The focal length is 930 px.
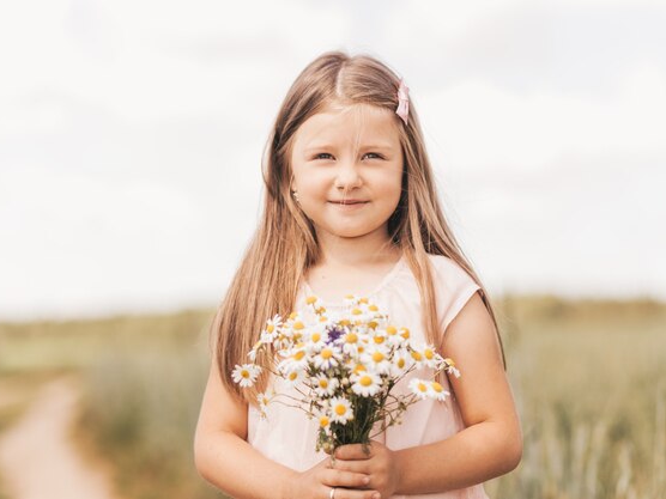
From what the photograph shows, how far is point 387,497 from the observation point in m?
2.56

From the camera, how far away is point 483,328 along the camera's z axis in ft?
9.33

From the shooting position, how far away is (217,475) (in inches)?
114

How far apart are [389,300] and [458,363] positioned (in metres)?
0.28

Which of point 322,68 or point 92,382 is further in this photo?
point 92,382

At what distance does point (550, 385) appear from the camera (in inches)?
322

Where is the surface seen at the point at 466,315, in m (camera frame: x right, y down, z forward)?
(0.41, 0.20, 2.85)

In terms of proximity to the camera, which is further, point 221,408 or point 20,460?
point 20,460

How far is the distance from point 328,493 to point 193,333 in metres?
16.7

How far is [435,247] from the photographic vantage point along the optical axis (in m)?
3.10

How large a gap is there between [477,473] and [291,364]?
31.5 inches

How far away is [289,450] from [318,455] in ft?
0.31

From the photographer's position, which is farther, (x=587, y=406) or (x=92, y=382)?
(x=92, y=382)

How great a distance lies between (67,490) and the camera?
34.7ft

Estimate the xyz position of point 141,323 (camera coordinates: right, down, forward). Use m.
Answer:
(-4.19, 1.63, 20.38)

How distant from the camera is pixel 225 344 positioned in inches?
121

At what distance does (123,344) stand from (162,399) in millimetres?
4672

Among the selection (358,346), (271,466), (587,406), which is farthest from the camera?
(587,406)

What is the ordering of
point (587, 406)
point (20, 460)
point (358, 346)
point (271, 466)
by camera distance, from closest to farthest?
point (358, 346) < point (271, 466) < point (587, 406) < point (20, 460)

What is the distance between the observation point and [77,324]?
21674 millimetres

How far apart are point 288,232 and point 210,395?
0.60 m

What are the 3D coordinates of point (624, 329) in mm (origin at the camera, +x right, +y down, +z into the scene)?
(4122, 1134, 13199)

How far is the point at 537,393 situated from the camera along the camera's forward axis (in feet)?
23.1
